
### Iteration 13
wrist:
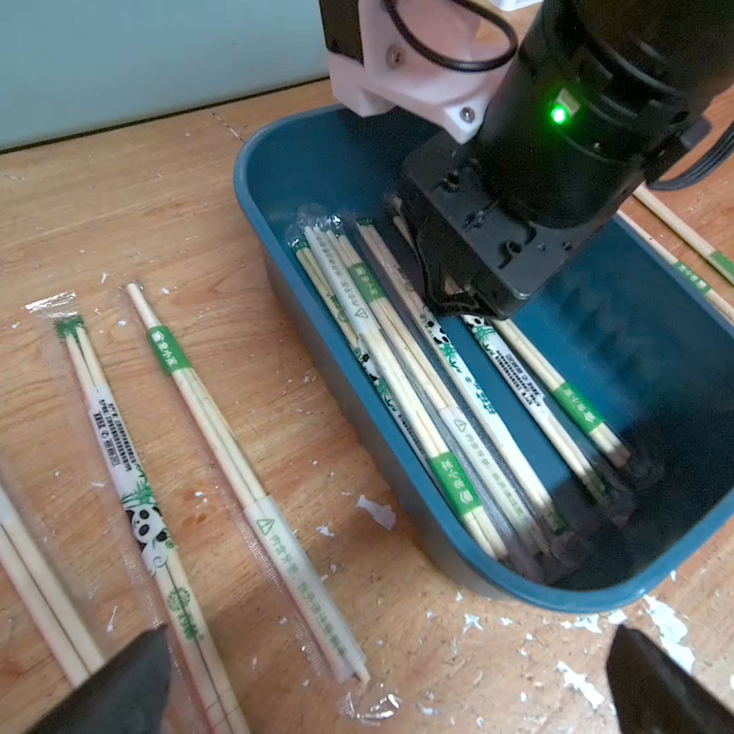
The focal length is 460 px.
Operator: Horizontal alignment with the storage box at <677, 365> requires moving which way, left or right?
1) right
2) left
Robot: 1

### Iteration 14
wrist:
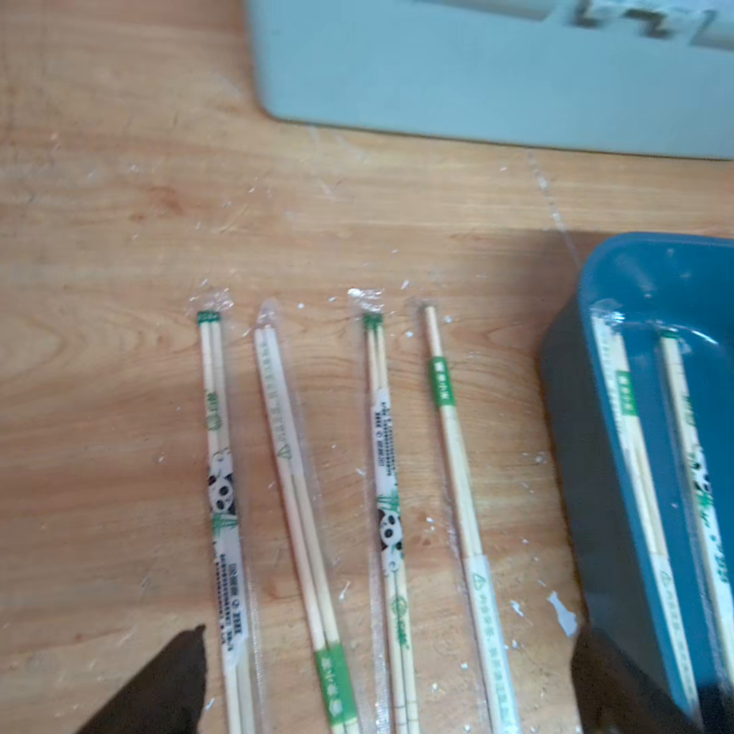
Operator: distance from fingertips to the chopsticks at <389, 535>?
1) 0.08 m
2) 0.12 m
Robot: 2

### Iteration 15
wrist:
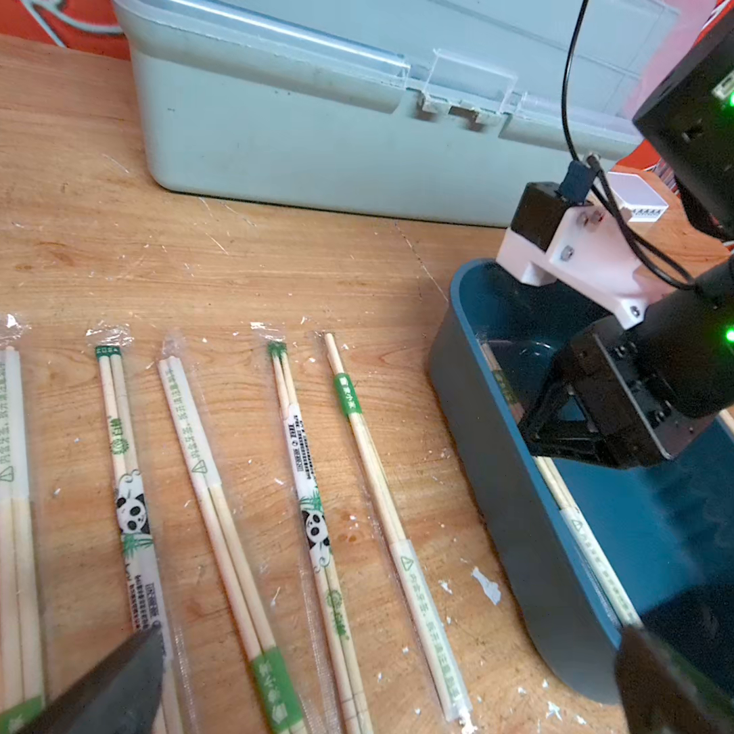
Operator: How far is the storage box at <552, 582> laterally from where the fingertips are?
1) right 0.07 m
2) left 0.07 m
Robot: 1
